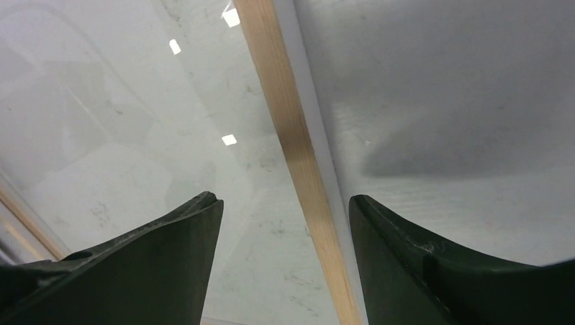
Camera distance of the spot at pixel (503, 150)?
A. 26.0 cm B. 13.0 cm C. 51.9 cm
B. 13.0 cm
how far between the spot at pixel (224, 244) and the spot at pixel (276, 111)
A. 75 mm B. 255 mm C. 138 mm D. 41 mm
C. 138 mm
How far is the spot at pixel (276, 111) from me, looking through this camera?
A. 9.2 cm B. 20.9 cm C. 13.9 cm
C. 13.9 cm
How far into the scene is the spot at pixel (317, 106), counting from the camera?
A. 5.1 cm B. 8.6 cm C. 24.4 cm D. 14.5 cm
D. 14.5 cm
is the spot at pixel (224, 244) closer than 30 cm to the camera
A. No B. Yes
B. Yes
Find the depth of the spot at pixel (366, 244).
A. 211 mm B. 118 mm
B. 118 mm
